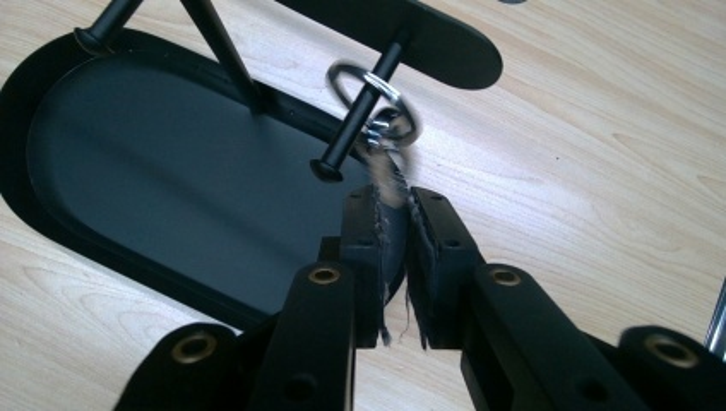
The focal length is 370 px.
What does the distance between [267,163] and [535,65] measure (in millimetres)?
225

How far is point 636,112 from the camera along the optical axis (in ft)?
0.972

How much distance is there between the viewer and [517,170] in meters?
0.287

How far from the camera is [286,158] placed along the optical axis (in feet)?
0.913

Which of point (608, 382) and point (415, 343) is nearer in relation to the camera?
point (608, 382)

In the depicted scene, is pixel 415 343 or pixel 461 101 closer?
pixel 415 343

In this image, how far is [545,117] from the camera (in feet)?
0.961

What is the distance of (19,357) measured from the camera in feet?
0.842

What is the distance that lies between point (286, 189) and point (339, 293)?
21.5cm

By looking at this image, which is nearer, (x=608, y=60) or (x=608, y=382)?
(x=608, y=382)

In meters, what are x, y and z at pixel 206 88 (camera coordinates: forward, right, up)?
(0.281, -0.118, 0.089)

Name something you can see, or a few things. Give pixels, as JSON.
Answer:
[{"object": "silver metal key ring", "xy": [377, 107]}, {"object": "frayed grey strap", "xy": [389, 184]}]

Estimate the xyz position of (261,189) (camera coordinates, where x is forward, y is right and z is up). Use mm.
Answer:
(275, -75, 12)

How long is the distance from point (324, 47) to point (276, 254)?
0.541 ft

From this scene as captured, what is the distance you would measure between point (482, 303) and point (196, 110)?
273 mm

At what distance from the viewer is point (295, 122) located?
0.280 metres

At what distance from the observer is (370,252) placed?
8.0 centimetres

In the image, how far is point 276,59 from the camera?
11.43 inches
